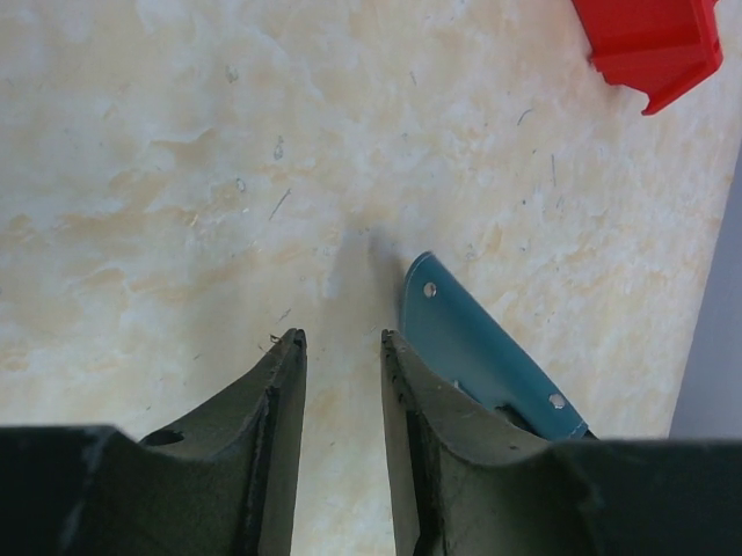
Question: lateral delta fingertips to the red plastic bin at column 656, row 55
(1) 20.7 centimeters right
(2) 20.7 centimeters left
Answer: 1

Question: Looking down the gripper's axis, how far ahead of the tips is the red plastic bin?
(1) 24.2 centimeters
(2) 50.1 centimeters
Answer: 1

